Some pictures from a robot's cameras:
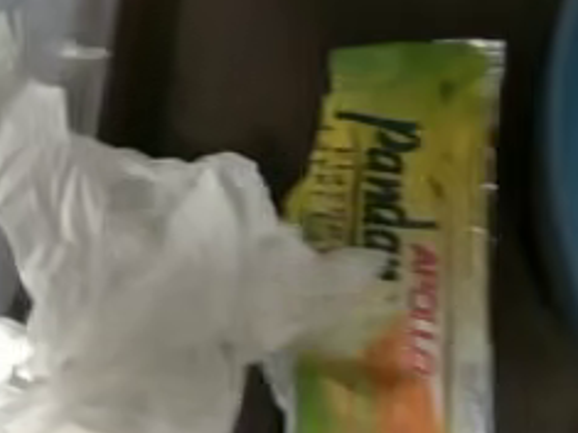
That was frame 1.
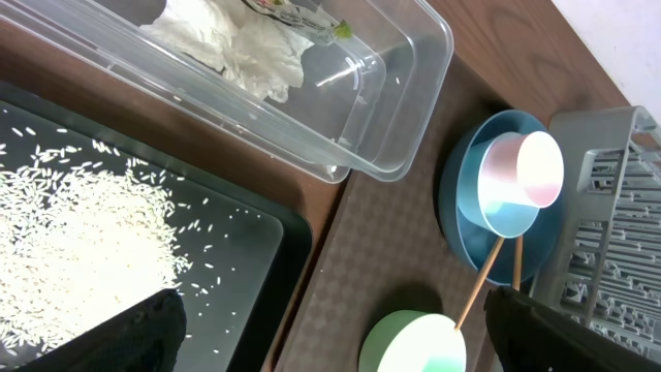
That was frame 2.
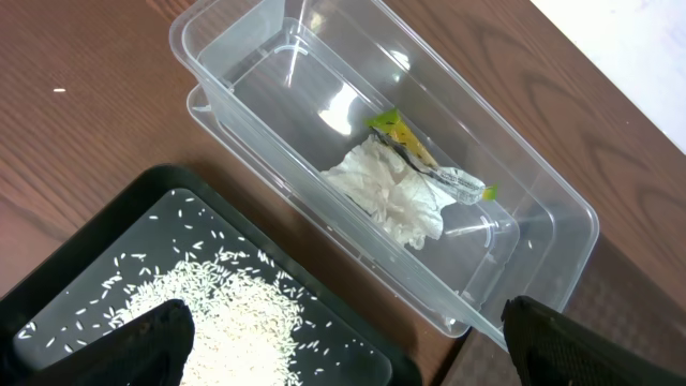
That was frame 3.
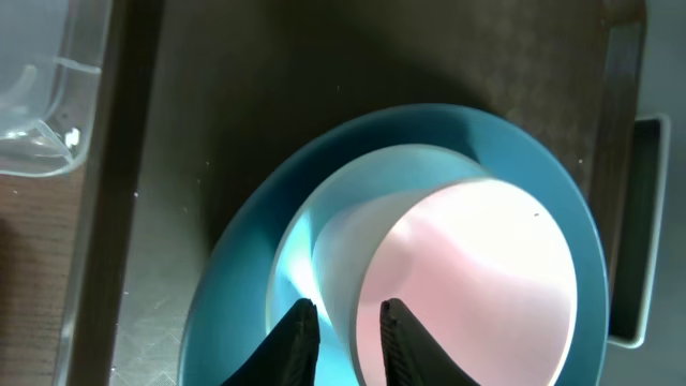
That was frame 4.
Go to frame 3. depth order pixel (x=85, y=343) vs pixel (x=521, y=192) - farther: Pixel (x=521, y=192).
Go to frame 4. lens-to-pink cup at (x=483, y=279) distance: 12.5 centimetres.
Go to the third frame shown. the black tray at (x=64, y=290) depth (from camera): 25.4 centimetres.
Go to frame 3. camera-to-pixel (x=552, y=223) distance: 29.8 centimetres.
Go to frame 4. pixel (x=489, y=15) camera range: 20.7 centimetres.
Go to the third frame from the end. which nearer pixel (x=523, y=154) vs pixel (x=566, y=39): Pixel (x=523, y=154).
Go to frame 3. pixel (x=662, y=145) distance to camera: 45.9 centimetres.
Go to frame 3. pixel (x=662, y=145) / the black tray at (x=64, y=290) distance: 67.5 centimetres.
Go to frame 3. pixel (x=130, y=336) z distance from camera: 7.1 centimetres.
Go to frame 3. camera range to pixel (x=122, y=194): 25.1 centimetres.
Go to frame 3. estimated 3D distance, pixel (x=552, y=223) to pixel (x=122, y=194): 34.5 centimetres.
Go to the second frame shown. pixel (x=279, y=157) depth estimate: 29.5 centimetres.
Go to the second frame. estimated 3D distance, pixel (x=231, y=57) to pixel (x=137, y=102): 7.7 centimetres.
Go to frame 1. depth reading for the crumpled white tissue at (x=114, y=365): 16.2 centimetres.
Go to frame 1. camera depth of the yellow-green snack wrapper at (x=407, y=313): 18.9 centimetres.
